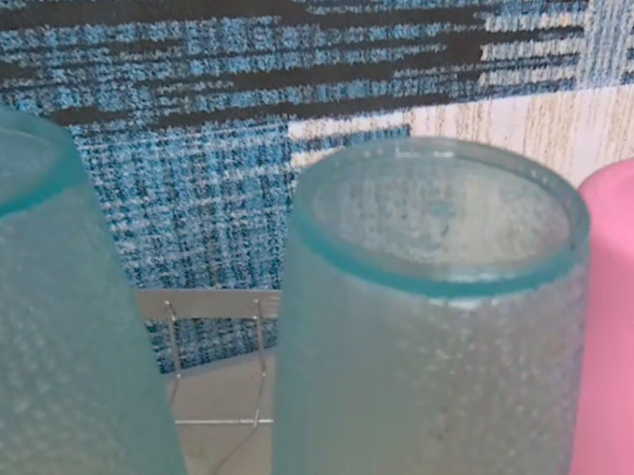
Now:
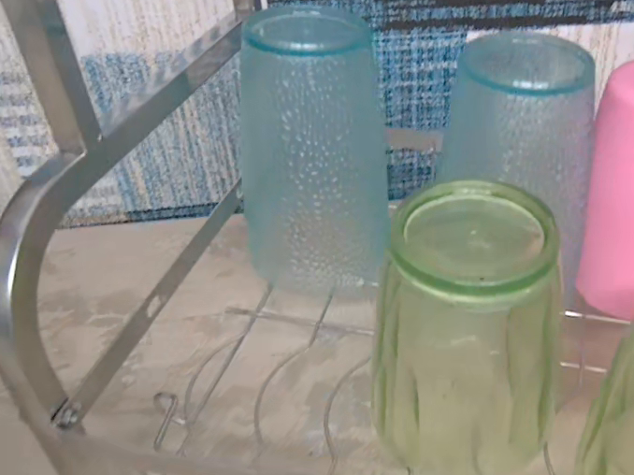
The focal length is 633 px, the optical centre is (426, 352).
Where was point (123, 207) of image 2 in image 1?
out of view
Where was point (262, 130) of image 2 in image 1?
out of view
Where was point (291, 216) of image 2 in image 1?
out of view
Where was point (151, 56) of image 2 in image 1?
out of view
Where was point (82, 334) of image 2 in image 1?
out of view
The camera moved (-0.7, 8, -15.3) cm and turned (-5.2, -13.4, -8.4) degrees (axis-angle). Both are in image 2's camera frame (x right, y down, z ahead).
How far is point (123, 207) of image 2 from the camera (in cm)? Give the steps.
Same point in image 1: out of view, so can't triangulate
Estimated depth ~ 50.1 cm
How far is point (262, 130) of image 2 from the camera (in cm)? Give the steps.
Same point in image 1: out of view, so can't triangulate
Estimated depth ~ 29.0 cm
